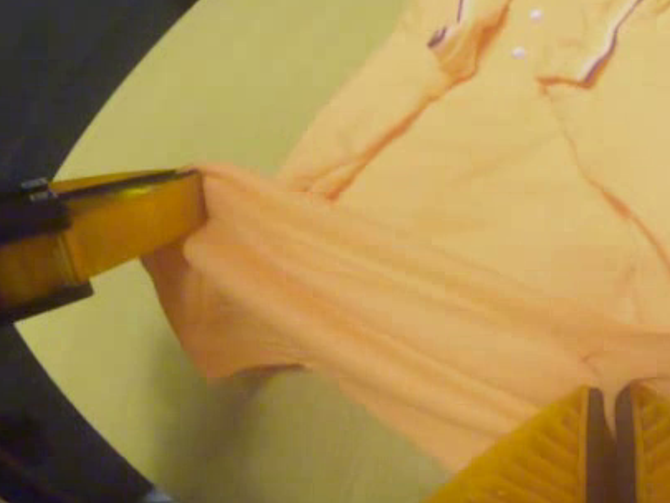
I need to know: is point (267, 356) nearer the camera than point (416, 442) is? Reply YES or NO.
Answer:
NO.
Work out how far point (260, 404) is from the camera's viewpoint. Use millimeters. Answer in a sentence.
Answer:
The depth at point (260, 404) is 285 millimeters.
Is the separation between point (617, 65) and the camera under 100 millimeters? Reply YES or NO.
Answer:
NO.
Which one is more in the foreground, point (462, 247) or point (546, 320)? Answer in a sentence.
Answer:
Of point (462, 247) and point (546, 320), nearest the camera position is point (546, 320).
